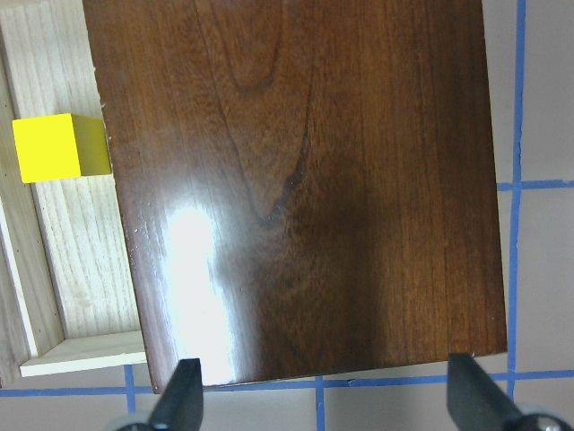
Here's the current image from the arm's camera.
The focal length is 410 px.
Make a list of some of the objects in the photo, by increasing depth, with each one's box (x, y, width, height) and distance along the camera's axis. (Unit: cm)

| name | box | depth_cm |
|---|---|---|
| dark brown wooden board | [84, 0, 422, 391] | 31.6 |
| light wooden box | [0, 0, 145, 387] | 45.5 |

